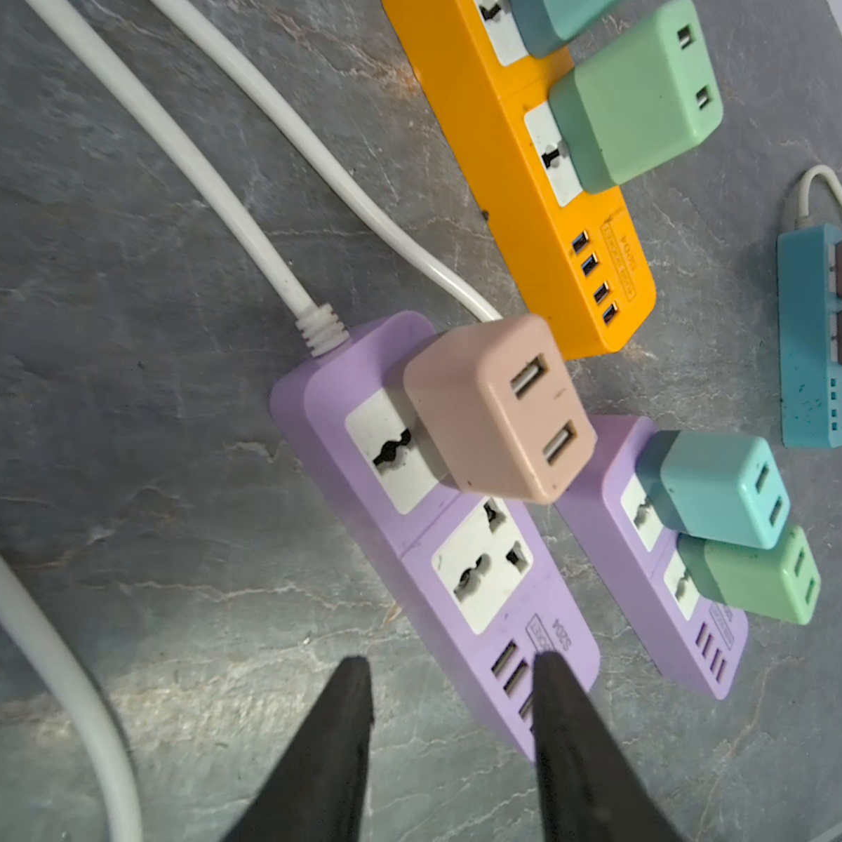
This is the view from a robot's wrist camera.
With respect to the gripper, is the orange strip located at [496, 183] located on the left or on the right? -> right
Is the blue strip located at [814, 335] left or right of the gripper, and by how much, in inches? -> right: 11 in
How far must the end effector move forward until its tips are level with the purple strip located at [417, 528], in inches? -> approx. 2 in
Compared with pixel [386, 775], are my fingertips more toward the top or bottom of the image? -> top
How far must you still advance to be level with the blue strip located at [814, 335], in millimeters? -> approx. 281 mm
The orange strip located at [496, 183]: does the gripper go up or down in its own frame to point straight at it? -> up
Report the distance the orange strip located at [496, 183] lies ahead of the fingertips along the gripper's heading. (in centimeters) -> approx. 14 cm
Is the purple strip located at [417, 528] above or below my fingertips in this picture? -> above
